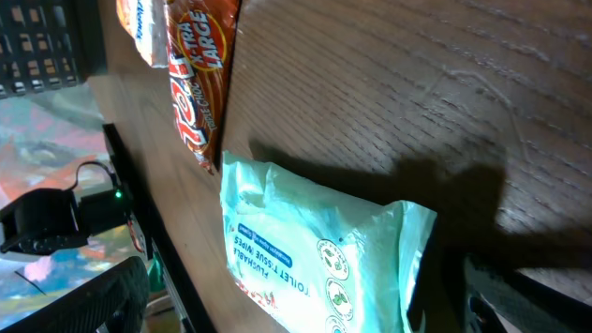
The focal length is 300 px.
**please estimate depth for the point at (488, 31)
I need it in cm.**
roughly 7.4 cm

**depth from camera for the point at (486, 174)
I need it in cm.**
roughly 8.3 cm

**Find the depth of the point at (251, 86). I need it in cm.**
roughly 16.5 cm

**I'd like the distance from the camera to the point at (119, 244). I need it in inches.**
roughly 55.3 in

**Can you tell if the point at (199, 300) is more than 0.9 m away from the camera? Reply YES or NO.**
NO

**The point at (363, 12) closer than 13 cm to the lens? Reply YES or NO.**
YES

